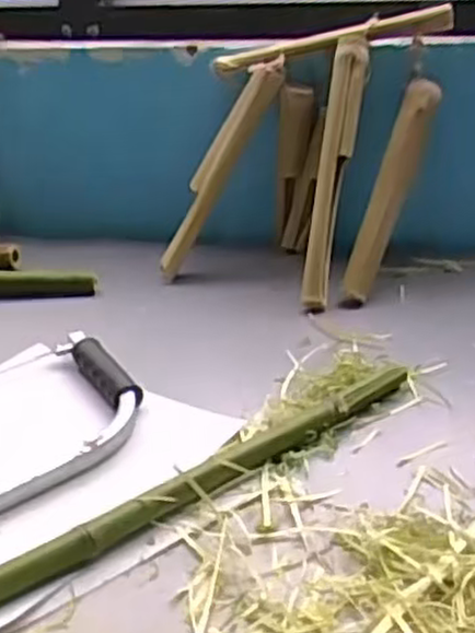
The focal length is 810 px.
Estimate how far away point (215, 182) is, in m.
0.814
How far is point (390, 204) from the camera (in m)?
0.786
